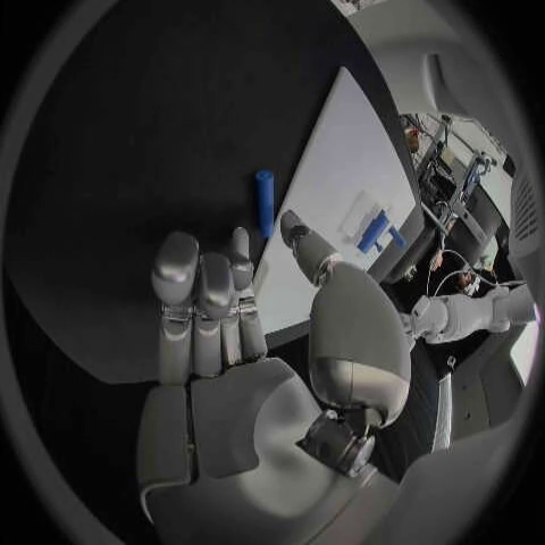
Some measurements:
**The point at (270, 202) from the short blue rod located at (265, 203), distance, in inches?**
~0.2 inches

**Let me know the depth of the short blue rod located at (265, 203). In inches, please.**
~4.9 inches

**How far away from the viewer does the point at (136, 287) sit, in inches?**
~5.2 inches

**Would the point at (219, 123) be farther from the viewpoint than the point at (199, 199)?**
no

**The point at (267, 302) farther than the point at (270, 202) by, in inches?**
~5.5 inches

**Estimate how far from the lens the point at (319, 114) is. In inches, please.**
~3.9 inches

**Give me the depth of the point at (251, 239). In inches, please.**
~6.3 inches

